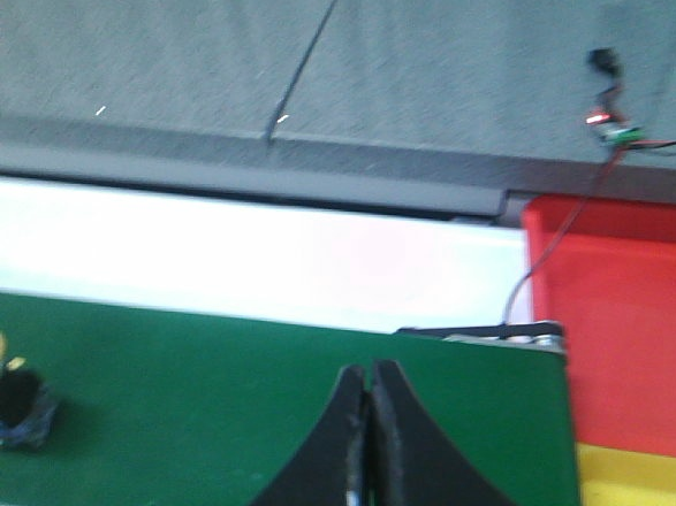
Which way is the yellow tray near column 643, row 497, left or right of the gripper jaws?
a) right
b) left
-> a) right
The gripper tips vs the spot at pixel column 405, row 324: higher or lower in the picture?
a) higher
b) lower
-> b) lower
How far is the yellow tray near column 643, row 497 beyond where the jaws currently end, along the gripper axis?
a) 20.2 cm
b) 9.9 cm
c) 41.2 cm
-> a) 20.2 cm
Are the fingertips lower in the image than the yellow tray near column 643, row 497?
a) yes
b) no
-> b) no
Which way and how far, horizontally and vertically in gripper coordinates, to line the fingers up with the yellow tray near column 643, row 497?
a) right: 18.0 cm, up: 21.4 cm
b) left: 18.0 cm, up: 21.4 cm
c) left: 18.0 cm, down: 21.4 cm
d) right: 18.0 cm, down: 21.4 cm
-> d) right: 18.0 cm, down: 21.4 cm
